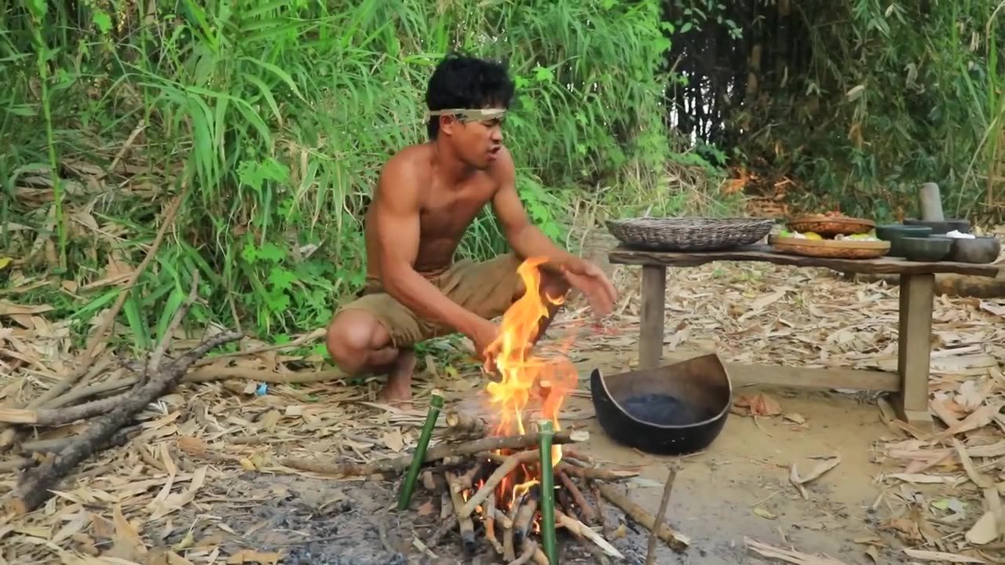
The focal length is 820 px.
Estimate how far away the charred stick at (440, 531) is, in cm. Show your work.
Edges: (427, 546), (457, 516)
Real span ≈ 11.4 cm
Span in pixels = sqrt((457 - 427)^2 + (546 - 516)^2) = 42 px
Depth = focal length * real span / span in pixels = 820 * 11.4 / 42 = 222.6 cm
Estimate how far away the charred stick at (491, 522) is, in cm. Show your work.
Edges: (491, 493), (499, 554)
Real span ≈ 16.2 cm
Span in pixels = sqrt((499 - 491)^2 + (554 - 493)^2) = 62 px
Depth = focal length * real span / span in pixels = 820 * 16.2 / 62 = 214.3 cm
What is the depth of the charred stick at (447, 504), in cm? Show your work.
Edges: (445, 489), (445, 519)
Real span ≈ 8.3 cm
Span in pixels = 519 - 489 = 30 px
Depth = focal length * real span / span in pixels = 820 * 8.3 / 30 = 226.9 cm
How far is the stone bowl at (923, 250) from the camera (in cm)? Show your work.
Edges: (900, 248), (951, 248)
Real span ≈ 19.8 cm
Span in pixels = 951 - 900 = 51 px
Depth = focal length * real span / span in pixels = 820 * 19.8 / 51 = 318.4 cm
